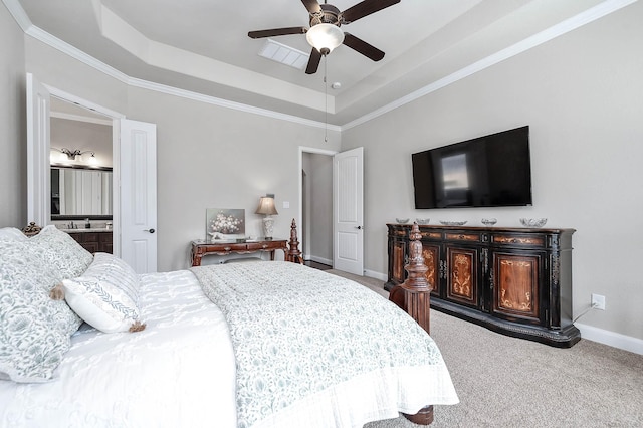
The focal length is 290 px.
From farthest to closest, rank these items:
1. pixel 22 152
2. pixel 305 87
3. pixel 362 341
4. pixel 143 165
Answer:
1. pixel 305 87
2. pixel 143 165
3. pixel 22 152
4. pixel 362 341

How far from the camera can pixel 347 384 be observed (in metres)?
1.23

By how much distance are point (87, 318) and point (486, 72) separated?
13.5 ft

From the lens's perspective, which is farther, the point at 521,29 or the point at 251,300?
the point at 521,29

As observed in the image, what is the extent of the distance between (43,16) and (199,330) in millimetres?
3330

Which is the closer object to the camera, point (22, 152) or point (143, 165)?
point (22, 152)

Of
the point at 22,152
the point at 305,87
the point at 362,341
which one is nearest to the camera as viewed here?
the point at 362,341

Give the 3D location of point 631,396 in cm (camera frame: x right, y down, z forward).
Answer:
(193, 113, 177)

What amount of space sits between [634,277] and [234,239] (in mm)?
4295

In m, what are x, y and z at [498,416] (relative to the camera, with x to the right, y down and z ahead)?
(0.99, 1.13, 1.59)

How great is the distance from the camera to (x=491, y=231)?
9.26 ft

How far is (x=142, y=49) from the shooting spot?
330 cm

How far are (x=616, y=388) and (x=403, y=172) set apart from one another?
3141 millimetres

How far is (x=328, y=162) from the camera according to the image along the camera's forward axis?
20.6 feet

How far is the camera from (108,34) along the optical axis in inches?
113

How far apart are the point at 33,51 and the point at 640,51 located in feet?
17.7

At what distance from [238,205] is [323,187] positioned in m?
2.36

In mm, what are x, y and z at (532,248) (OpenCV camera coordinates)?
(1905, 312, 2568)

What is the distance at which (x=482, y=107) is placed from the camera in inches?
132

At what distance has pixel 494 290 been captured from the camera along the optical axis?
280 centimetres

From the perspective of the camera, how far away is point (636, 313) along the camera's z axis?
7.59 ft

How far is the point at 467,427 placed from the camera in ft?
4.93
